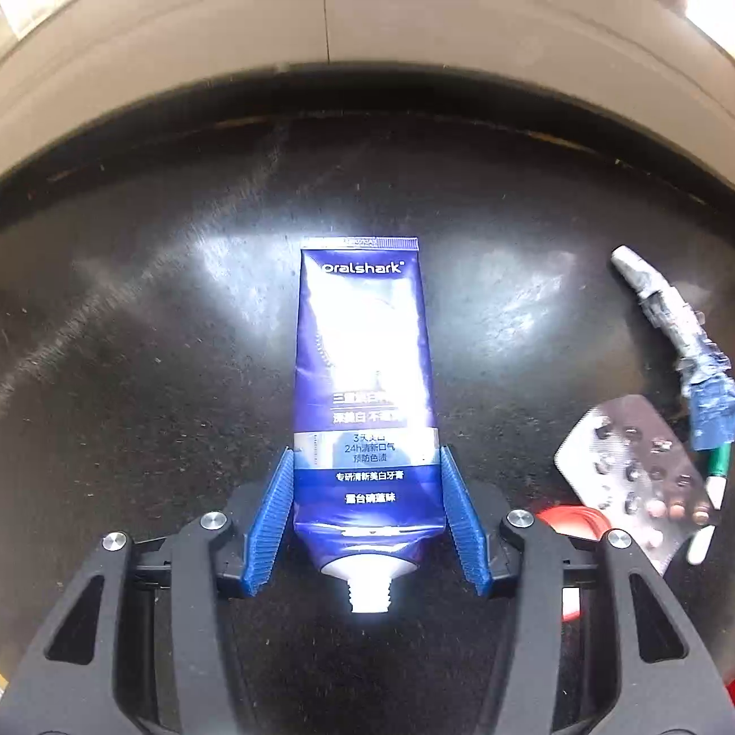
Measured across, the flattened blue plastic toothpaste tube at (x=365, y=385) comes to 2.0 in.
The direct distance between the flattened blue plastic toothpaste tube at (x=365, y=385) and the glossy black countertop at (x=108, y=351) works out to 5.9 in.
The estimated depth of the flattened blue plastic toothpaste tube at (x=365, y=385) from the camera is 4.9 in.
